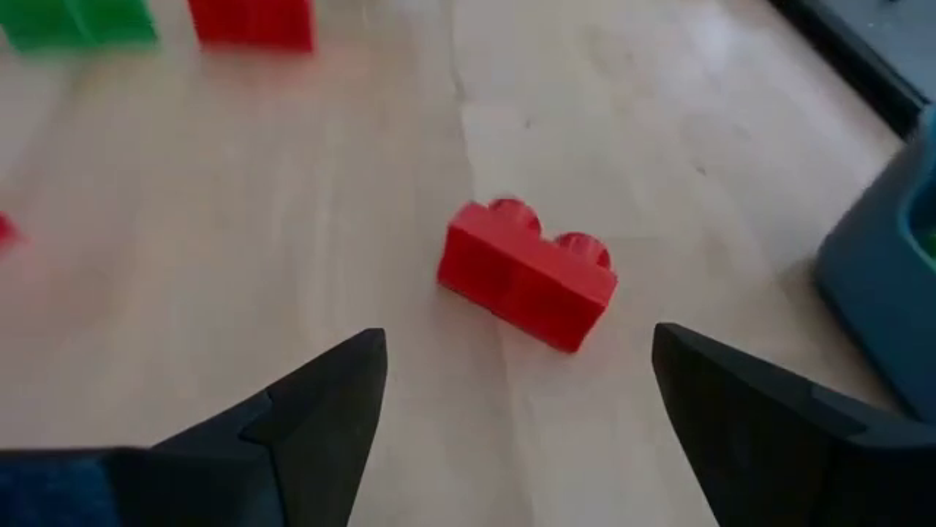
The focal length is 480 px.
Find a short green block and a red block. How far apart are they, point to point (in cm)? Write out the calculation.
Short green block: at (44, 24), depth ≈ 24.0 cm
Red block: at (544, 283), depth ≈ 17.1 cm
Gap in the image plane ≈ 27.5 cm
Depth gap = 24.0 - 17.1 = 6.9 cm
Total distance = √(gap in the image plane² + depth gap²) = √(27.5² + 6.9²) = 28.4 cm
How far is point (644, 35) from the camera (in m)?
0.37
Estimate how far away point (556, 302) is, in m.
0.17
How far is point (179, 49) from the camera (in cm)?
26.4
